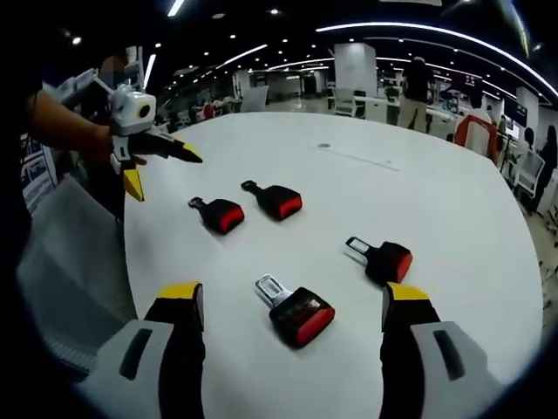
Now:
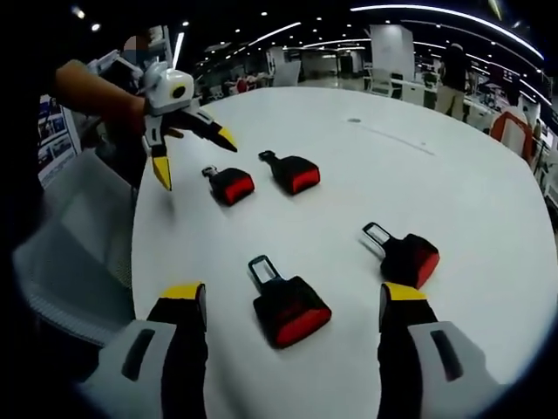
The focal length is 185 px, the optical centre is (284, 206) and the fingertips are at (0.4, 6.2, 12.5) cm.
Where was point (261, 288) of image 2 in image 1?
[272, 302]
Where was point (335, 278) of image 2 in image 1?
[329, 285]
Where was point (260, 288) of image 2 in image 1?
[270, 302]
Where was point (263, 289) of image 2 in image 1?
[274, 302]
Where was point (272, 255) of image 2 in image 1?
[273, 273]
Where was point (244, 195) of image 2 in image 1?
[236, 224]
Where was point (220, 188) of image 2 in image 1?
[211, 218]
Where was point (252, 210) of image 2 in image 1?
[245, 237]
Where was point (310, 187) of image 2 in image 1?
[295, 212]
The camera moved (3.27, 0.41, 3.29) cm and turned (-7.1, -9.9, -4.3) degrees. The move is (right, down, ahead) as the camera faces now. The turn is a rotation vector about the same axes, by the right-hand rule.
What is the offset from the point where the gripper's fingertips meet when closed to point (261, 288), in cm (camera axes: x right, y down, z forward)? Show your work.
In image 1: (272, 302)
Lens distortion: small
With the camera's turn undone = (272, 302) rotated by (7.1, 9.9, 4.3) degrees = (298, 275)
Parallax in x = 298 - 261 = 37 px
Pixels from centre = 298 - 284 = 14 px
Depth = (focal length * move right - pixels from centre * move ahead) / parallax = (185 * 3.27 - 14 * 3.29) / 37 = (604.95 - 46.06) / 37 = 558.89 / 37 = 15.1 cm
Right of the camera: about -2.0 cm
Down from the camera: about 7.3 cm
From the fingertips = (right, down, depth) - fingertips = (-2.0, 7.3, 15.1) - (0.4, 6.2, 12.5) = (-2.4, 1.1, 2.6) cm
Between the fingers? no
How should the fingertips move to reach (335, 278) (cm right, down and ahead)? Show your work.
In image 1: (329, 285)
Lens distortion: small
With the camera's turn undone = (329, 285) rotated by (7.1, 9.9, 4.3) degrees = (356, 267)
Parallax in x = 356 - 335 = 21 px
Pixels from centre = 356 - 284 = 72 px
Depth = (focal length * move right - pixels from centre * move ahead) / parallax = (185 * 3.27 - 72 * 3.29) / 21 = (604.95 - 236.88) / 21 = 368.07 / 21 = 17.5 cm
Right of the camera: about 5.2 cm
Down from the camera: about 7.4 cm
From the fingertips = (right, down, depth) - fingertips = (5.2, 7.4, 17.5) - (0.4, 6.2, 12.5) = (4.8, 1.2, 5.0) cm
Between the fingers? no
